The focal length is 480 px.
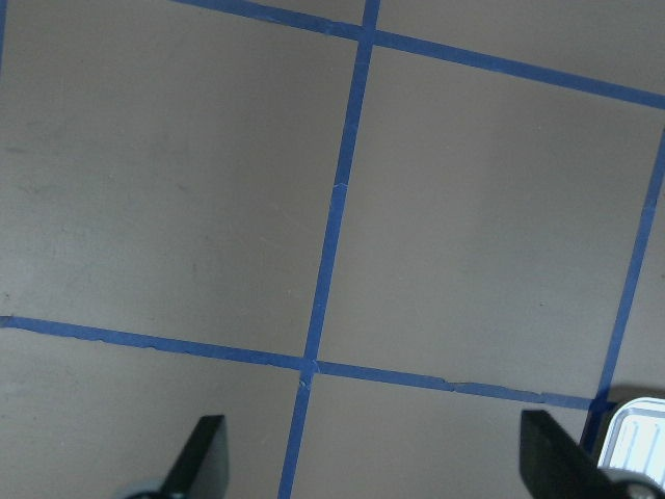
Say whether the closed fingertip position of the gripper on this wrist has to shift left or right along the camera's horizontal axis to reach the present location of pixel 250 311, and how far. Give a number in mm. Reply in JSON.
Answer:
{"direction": "left", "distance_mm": 73}

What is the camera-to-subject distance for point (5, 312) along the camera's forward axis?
33.8 cm

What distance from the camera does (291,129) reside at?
1.098ft

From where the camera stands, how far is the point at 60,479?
362mm

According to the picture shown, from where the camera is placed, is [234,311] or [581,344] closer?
[234,311]

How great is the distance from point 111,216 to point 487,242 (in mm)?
270

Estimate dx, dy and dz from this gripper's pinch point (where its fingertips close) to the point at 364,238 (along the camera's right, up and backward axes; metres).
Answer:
(0.010, 0.066, -0.192)

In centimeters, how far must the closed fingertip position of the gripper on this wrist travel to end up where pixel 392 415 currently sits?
23.0

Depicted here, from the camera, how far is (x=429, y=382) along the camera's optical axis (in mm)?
375

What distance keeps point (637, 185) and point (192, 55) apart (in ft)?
1.101

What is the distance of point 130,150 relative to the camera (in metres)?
0.328

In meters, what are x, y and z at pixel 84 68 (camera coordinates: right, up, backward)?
(-0.165, 0.119, -0.317)

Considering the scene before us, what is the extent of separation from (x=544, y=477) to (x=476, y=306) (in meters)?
0.246

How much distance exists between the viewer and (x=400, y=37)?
1.086 feet

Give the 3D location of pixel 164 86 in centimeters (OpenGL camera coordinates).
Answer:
(-11.4, 10.9, -32.3)

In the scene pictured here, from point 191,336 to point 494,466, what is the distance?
10.32 inches

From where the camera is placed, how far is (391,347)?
36.7 cm

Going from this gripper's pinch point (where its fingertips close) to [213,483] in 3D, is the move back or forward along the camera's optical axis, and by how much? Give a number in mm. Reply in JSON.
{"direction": "back", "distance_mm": 32}

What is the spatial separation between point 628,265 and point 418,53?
9.00 inches

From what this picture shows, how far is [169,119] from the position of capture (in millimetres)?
327

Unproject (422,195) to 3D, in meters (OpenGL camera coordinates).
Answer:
(0.064, 0.039, -0.350)

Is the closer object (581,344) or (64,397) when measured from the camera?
(64,397)

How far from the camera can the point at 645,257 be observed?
1.226ft

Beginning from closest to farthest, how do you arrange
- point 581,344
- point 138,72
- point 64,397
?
point 138,72 → point 64,397 → point 581,344

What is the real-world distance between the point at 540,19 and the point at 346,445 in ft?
1.129

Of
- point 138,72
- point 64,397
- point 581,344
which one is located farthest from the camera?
point 581,344
